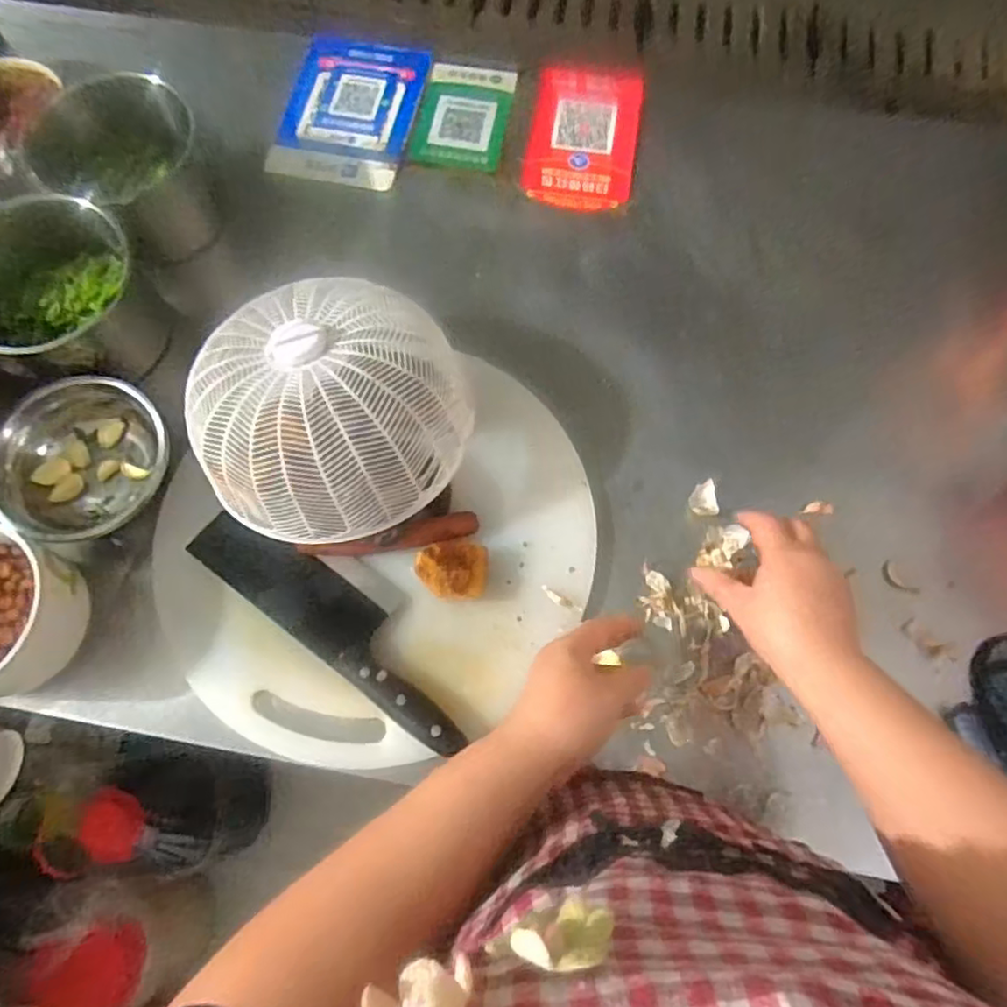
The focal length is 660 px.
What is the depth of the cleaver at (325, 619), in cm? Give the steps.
Edge pixels: (206, 525), (466, 738)
Real size ~ 28.5 cm
Size in the image = sqrt((466 - 206)**2 + (738 - 525)**2) = 336 px
Depth = focal length * real size / size in the image = 660 * 28.5 / 336 = 56.0 cm
